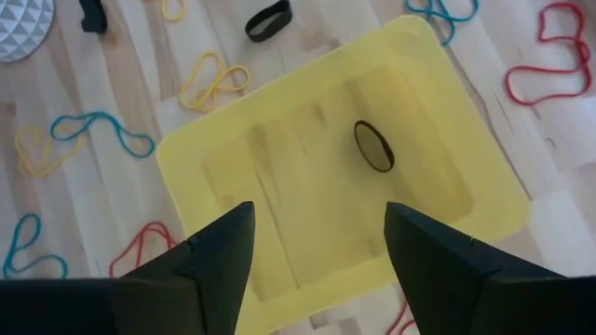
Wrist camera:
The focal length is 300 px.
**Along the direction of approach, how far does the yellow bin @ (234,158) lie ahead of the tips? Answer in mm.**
approximately 210 millimeters

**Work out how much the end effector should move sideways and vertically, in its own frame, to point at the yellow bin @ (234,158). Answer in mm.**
77 millimeters left, then 49 millimeters down

